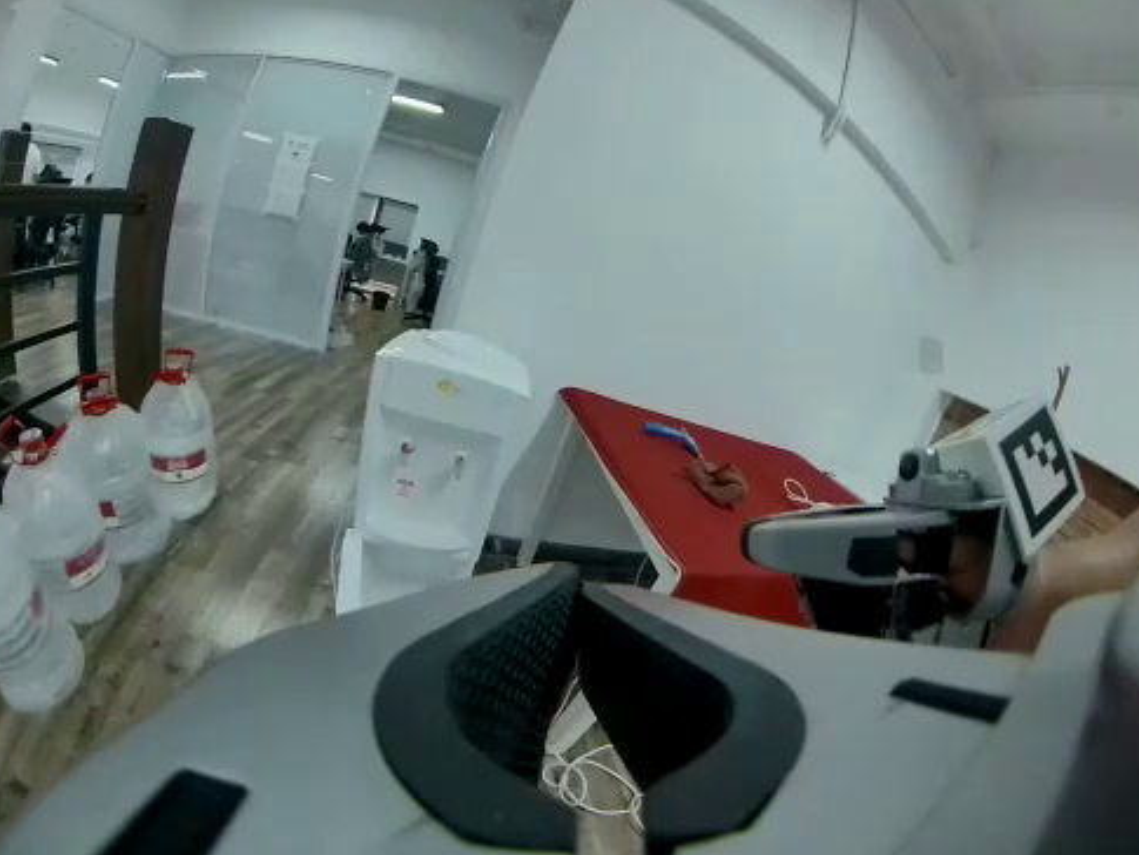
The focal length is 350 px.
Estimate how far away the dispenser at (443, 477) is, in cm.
73.2
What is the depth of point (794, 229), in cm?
113.5
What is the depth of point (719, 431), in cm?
136.4
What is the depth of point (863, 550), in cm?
13.8
